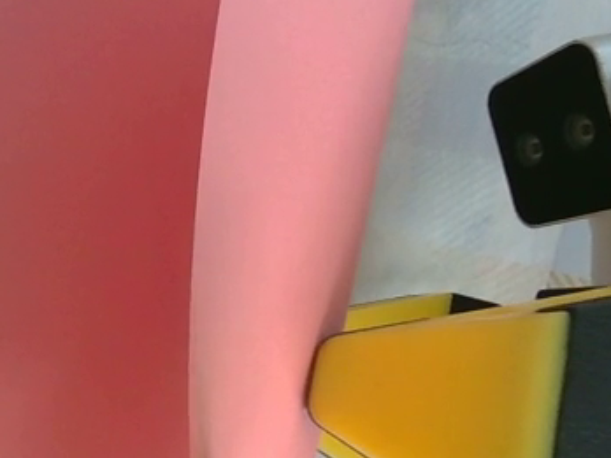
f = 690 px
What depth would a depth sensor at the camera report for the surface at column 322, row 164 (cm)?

about 12.4 centimetres

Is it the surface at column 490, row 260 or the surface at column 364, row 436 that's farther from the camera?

the surface at column 490, row 260

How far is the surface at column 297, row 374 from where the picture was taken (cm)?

about 12.4 centimetres

